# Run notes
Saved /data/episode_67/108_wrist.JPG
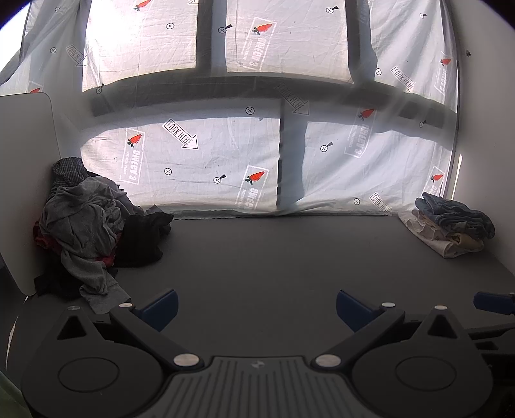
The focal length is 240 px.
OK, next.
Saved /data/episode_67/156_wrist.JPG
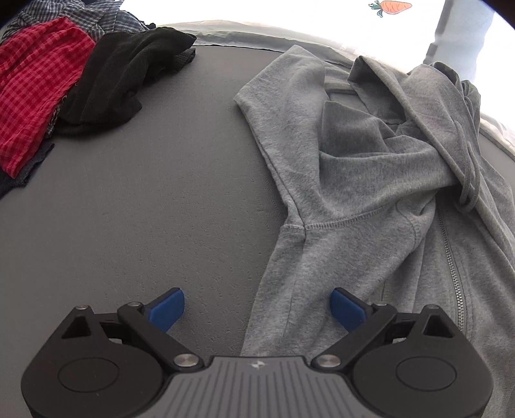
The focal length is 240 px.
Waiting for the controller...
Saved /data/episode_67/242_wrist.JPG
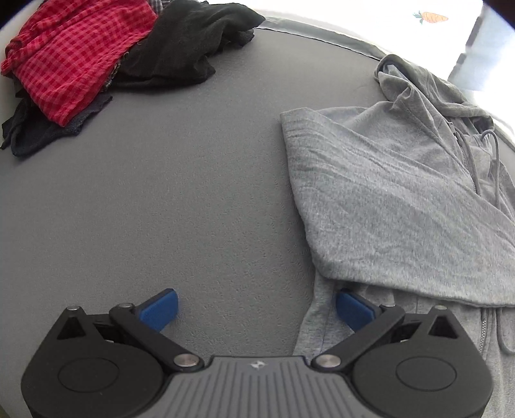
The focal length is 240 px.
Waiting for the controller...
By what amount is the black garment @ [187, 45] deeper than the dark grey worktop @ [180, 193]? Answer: 3.9 cm
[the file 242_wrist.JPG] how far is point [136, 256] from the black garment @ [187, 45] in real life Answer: 26.1 cm
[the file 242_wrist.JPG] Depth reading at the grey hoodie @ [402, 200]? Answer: 16.2 cm
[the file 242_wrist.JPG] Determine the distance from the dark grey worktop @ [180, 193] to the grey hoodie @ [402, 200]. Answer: 17.7 cm
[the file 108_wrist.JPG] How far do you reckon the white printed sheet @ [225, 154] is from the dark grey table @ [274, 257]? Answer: 40.5 cm
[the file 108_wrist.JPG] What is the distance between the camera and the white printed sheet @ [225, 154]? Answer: 80.4 cm
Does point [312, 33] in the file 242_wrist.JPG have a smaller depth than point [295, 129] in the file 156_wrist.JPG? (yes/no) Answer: No
